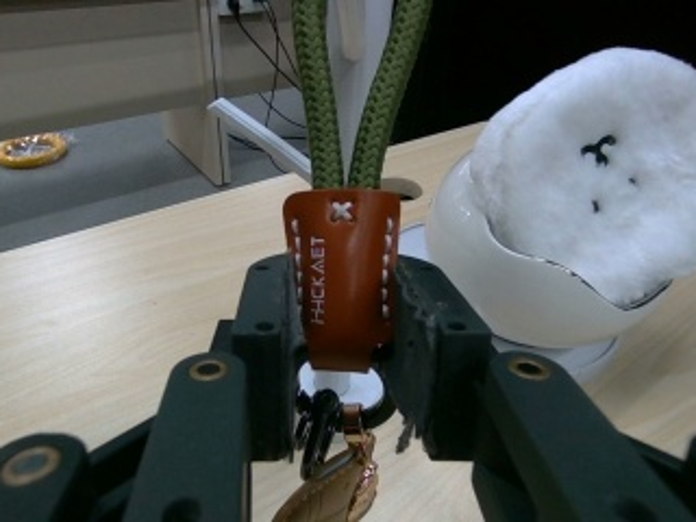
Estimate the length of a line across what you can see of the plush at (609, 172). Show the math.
Physical size ≈ 12.1 cm
Edge pixels: (552, 73), (671, 278)
Apparent size = √((671 − 552)² + (278 − 73)²) = 237 px
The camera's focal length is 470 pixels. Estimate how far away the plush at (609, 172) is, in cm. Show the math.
Distance from the camera = focal length × physical size ÷ apparent size = 470 × 12.1 ÷ 237 = 24.0 cm
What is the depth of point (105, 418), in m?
0.25
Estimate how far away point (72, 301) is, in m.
0.33
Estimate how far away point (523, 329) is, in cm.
24.6
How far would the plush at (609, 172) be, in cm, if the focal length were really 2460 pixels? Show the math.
Distance from the camera = focal length × physical size ÷ apparent size = 2460 × 12.1 ÷ 237 = 125.6 cm
